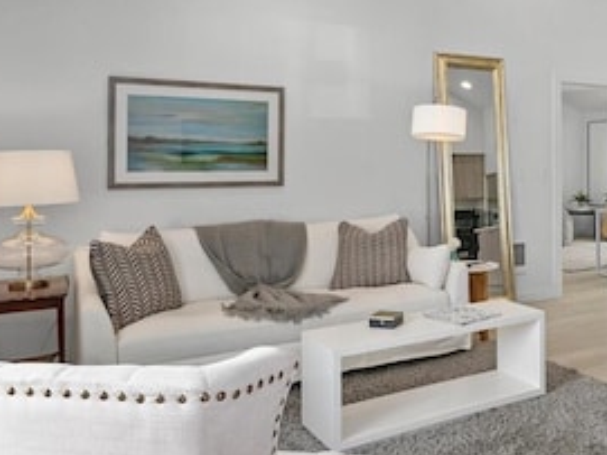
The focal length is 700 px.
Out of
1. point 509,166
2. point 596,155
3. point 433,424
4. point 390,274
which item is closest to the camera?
point 433,424

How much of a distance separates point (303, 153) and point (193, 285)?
122cm

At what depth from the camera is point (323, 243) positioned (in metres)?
4.74

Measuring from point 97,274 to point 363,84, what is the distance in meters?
2.27

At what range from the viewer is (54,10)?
4431mm

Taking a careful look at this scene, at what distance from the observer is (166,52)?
15.3 ft

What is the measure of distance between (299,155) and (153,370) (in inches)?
150

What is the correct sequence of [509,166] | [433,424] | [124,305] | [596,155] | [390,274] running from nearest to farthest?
[433,424]
[124,305]
[390,274]
[509,166]
[596,155]

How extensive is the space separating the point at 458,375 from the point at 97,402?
298cm

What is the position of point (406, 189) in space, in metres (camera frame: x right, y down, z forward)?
(0.80, -0.29, 5.30)

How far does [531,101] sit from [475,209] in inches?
45.5

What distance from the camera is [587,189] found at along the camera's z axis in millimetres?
9469

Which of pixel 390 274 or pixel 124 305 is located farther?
pixel 390 274

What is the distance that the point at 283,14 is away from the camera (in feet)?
16.1

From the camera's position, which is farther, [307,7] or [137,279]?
[307,7]

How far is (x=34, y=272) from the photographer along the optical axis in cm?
454

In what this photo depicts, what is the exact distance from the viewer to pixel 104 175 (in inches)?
181

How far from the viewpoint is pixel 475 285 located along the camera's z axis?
4646 millimetres

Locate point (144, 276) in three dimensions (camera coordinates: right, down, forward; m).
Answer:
(-0.81, 0.25, 4.06)

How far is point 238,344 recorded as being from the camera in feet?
12.5

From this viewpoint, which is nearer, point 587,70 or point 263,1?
point 263,1

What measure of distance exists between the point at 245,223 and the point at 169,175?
21.9 inches

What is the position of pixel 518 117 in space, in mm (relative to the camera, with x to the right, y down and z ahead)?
(1821, -934, 5662)
